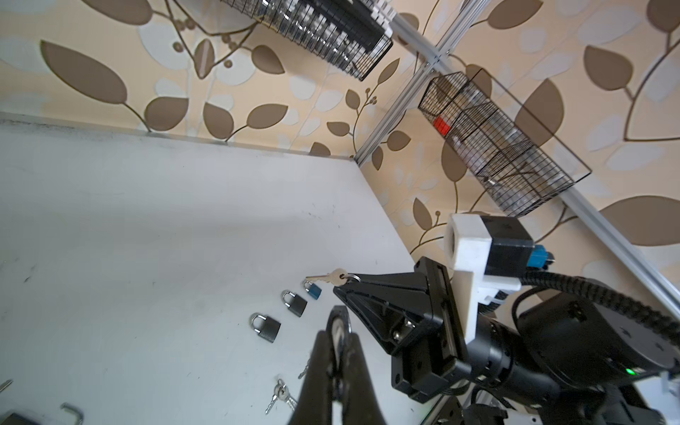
(1) In this picture, how far from the camera is pixel x=372, y=195?
Solution: 86.4 centimeters
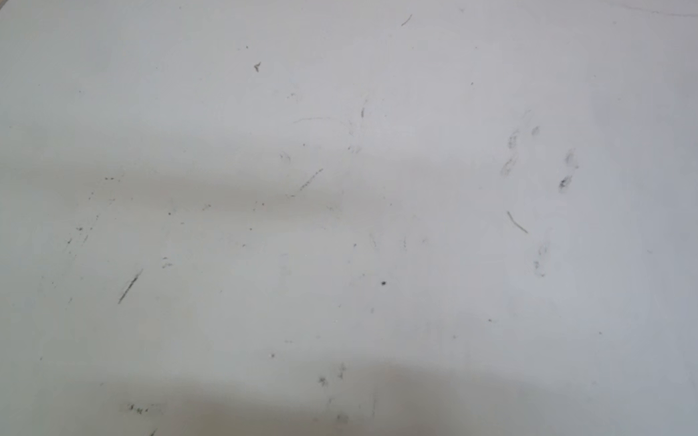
(2) In this picture, how far from the camera is pixel x=480, y=166?
Solution: 20.2 centimeters
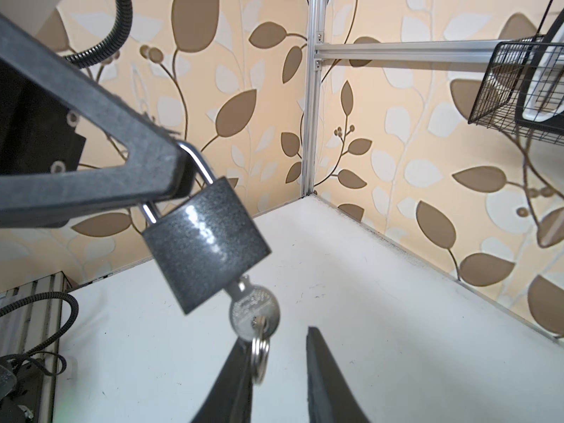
(3) In this picture, how far from the camera is pixel x=458, y=374?
Solution: 38.0 centimeters
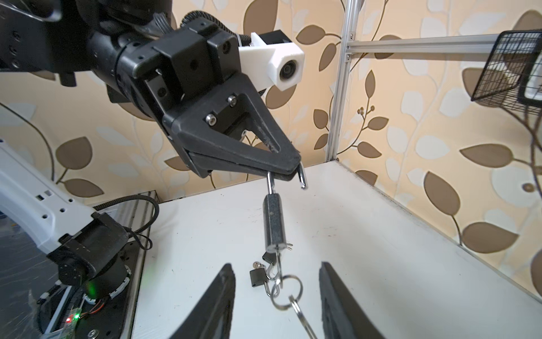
(4) In this picture, how far from the camera is pixel x=364, y=215?
Solution: 56.3 centimeters
